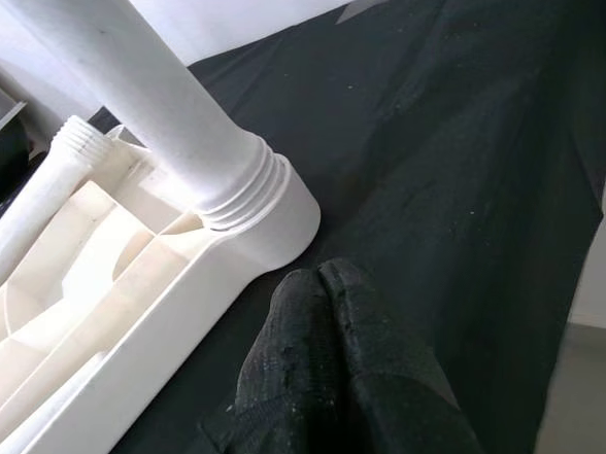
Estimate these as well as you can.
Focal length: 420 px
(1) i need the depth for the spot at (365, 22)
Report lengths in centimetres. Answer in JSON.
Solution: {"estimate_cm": 37.1}
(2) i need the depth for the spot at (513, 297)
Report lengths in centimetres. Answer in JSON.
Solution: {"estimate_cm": 16.7}
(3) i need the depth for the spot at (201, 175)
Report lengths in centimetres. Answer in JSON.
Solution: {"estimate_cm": 18.3}
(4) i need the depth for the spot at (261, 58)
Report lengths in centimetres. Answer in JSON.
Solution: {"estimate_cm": 46.2}
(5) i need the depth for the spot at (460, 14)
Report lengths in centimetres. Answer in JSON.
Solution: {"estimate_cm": 29.6}
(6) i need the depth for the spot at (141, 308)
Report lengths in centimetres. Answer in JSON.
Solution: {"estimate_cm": 23.1}
